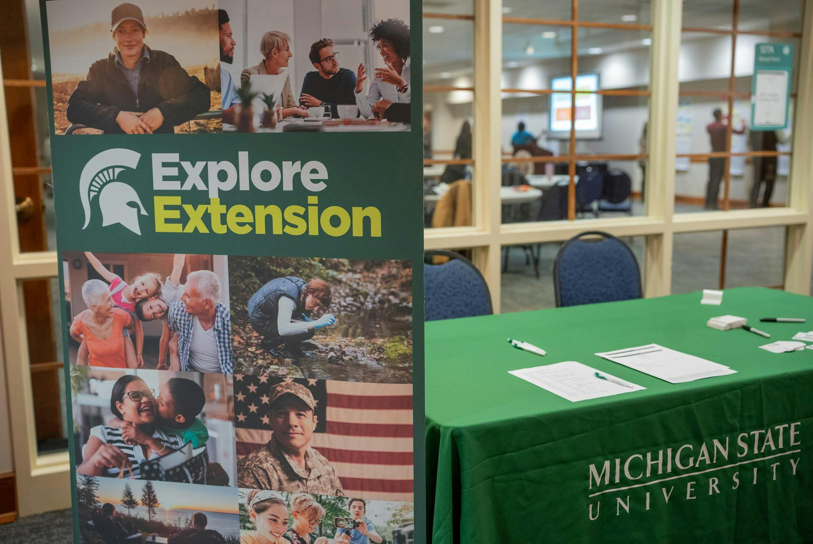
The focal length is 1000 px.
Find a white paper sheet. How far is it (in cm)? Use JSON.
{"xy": [666, 363], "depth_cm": 227.2}
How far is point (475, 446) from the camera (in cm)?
191.8
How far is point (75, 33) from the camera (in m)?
1.638
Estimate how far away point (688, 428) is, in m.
2.114
